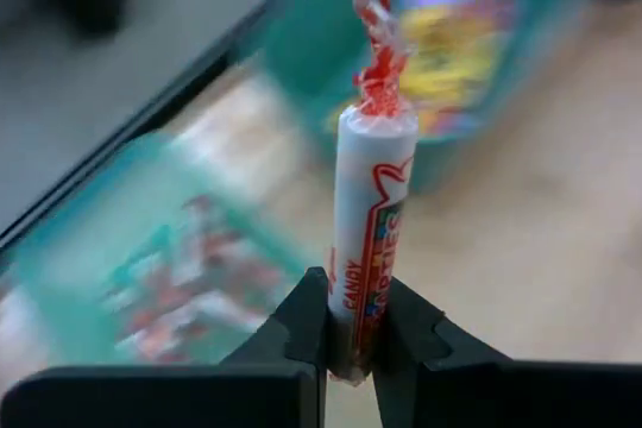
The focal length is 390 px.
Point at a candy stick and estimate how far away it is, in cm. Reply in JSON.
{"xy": [377, 123], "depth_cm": 5.9}
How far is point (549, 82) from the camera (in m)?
0.275
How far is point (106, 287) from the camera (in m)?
0.285
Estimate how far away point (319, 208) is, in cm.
27.4
